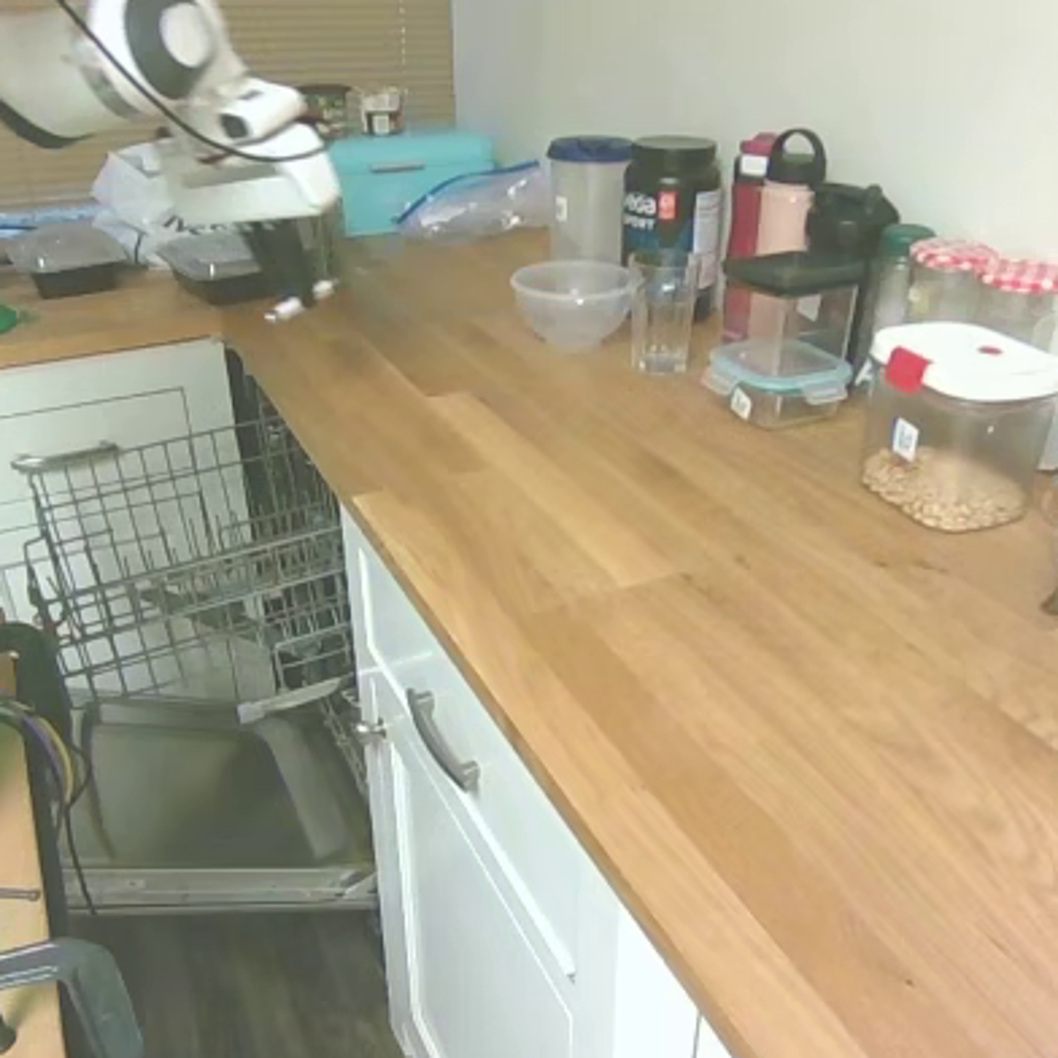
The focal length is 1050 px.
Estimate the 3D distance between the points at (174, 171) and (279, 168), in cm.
14.6
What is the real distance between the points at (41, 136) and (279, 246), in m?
0.229
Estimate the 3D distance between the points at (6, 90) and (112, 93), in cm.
8.6
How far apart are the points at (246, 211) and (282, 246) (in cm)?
4.5
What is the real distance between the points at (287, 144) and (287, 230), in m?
0.113
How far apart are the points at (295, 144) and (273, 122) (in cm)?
2.5
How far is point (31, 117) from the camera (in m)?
0.867
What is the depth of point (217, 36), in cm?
92.5
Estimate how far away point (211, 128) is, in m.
0.939
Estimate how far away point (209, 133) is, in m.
0.943
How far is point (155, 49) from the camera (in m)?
0.828
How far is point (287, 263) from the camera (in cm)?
104.6
